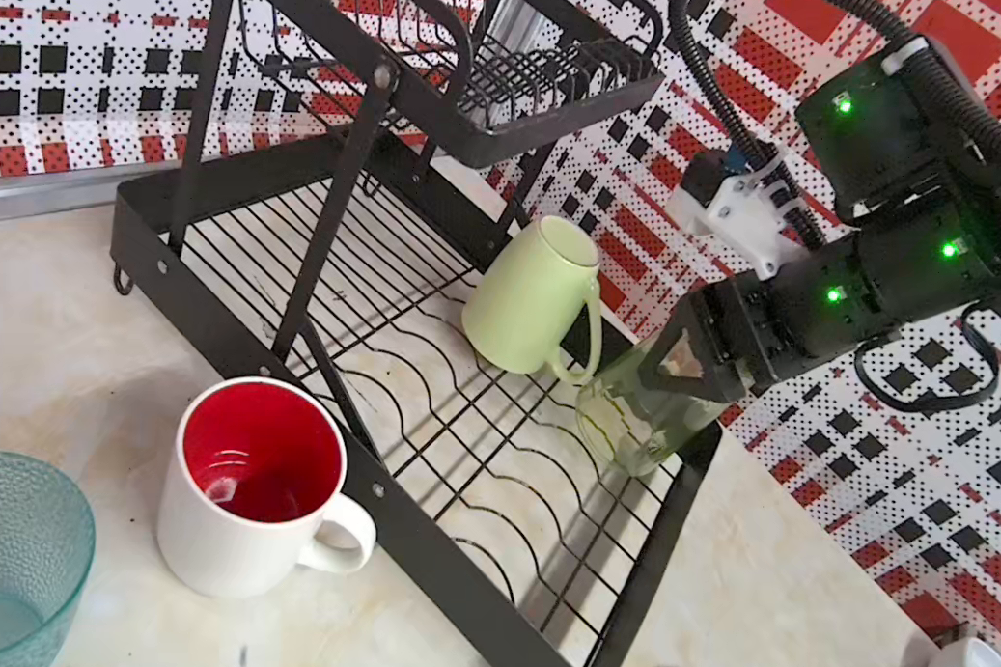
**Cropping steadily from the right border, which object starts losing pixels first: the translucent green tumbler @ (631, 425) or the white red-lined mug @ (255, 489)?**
The translucent green tumbler

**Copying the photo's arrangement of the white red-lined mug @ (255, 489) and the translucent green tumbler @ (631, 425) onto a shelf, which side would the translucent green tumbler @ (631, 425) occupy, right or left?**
Right

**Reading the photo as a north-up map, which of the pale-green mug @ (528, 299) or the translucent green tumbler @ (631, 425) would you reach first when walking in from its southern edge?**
The translucent green tumbler

